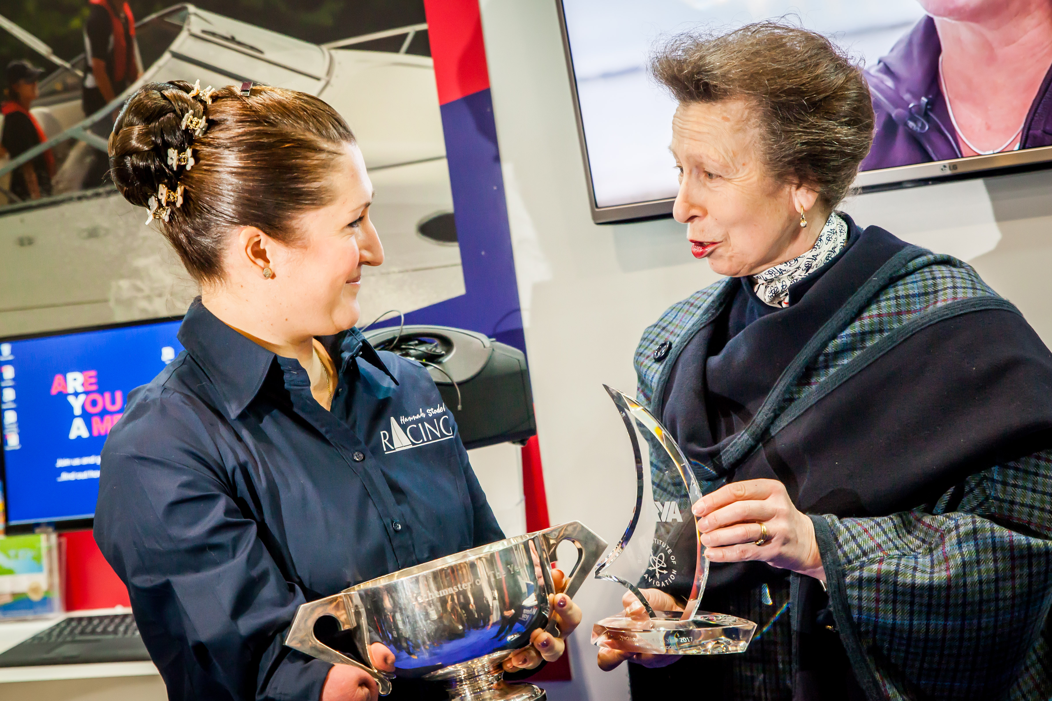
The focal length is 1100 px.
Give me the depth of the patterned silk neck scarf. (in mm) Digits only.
1033

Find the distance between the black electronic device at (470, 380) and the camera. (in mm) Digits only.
1364

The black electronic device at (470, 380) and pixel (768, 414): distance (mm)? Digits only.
468

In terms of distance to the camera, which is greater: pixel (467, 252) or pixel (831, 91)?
pixel (467, 252)

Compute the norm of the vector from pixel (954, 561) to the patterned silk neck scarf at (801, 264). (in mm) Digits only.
299

